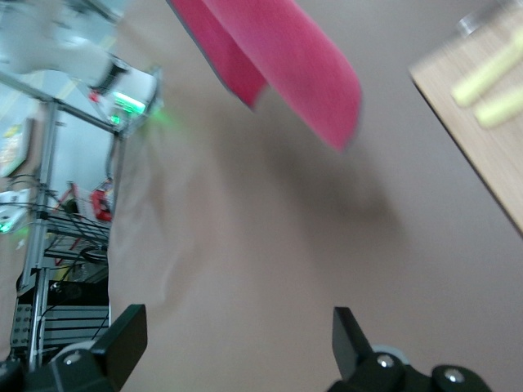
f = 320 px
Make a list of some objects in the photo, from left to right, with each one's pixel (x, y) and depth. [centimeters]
- pink cloth: [248, 44]; 30.1 cm
- pale yellow stick: [471, 87]; 43.9 cm
- wooden board: [496, 153]; 41.0 cm
- pale yellow stick: [499, 109]; 41.6 cm

